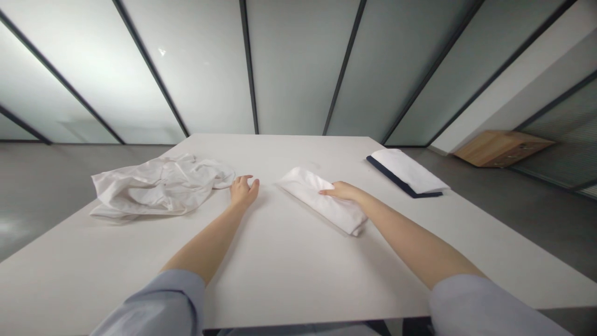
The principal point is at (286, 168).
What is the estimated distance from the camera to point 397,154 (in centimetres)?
62.6

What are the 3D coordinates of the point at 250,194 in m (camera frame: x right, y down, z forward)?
(-0.101, 0.098, 0.412)

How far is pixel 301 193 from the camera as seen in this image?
46.3 cm

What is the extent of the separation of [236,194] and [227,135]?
0.615m

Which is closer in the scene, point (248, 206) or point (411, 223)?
point (411, 223)

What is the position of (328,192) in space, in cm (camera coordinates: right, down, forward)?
(12.9, 9.4, 44.0)

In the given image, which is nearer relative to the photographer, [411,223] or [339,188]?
[411,223]

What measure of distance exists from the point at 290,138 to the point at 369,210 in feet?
2.130

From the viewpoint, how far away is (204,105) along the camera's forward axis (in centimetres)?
179.6

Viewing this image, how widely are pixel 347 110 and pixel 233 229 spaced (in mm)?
2235

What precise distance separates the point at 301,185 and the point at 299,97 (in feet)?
5.794

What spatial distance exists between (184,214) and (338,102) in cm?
217.1

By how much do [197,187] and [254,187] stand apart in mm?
201

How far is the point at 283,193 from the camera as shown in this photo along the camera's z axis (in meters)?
0.481

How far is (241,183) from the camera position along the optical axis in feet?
1.420

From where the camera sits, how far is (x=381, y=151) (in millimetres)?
657

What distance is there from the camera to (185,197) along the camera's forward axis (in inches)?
16.94

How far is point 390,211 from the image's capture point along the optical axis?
1.053 ft

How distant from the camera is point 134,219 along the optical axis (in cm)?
39.2

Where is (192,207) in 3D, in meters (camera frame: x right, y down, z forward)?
(-0.269, 0.148, 0.419)
